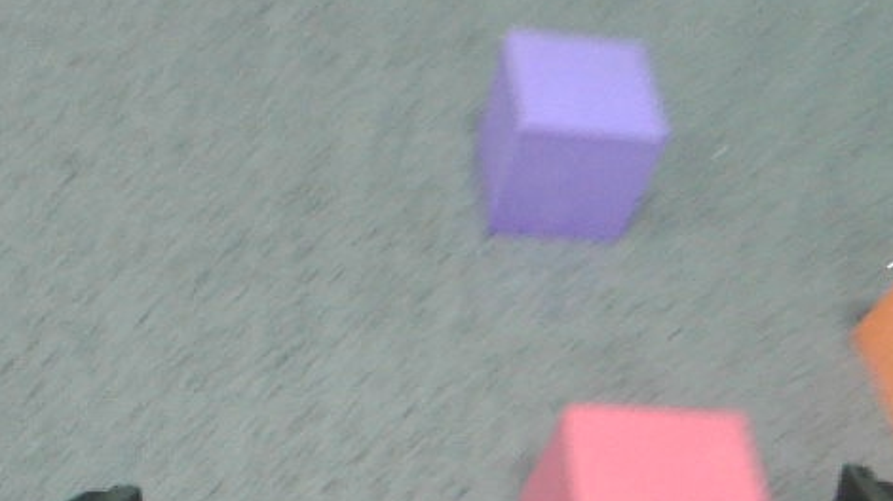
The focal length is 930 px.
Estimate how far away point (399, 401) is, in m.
0.343
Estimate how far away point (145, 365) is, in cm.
33.1
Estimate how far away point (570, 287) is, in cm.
39.6
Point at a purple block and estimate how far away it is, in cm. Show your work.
Position in the image: (572, 133)
Edges: (563, 236), (584, 37)
Apparent size = sqrt((584 - 563)^2 + (236 - 37)^2) = 200 px
Actual size ≈ 8.5 cm
Depth = focal length * actual size / apparent size = 930 * 8.5 / 200 = 39.5 cm
